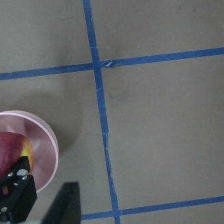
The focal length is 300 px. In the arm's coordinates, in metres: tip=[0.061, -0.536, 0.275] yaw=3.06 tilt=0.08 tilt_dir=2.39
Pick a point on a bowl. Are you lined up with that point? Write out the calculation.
Bowl: pixel (45, 140)
Going straight down, the gripper lands at: (144, 90)
Offset right in the picture ≈ -0.141 m
Offset up in the picture ≈ -0.063 m
Picture right, in the arm's axes = (cos(yaw), sin(yaw)) = (cos(3.06), sin(3.06)) = (-0.997, 0.082)
Picture up, in the arm's axes = (-sin(yaw), cos(yaw)) = (-0.082, -0.997)
Move = offset right × picture right + offset up × picture up = -0.141 × (-0.997, 0.082) + (-0.063) × (-0.082, -0.997) = (0.146, 0.051) m
Target = tip + move = (0.061, -0.536) + (0.146, 0.051) = (0.207, -0.485) m
Distance to move = √(0.146² + 0.051²) = 0.155 m
Lined up (within 0.02 m)? 0.155 ≥ 0.02, so no
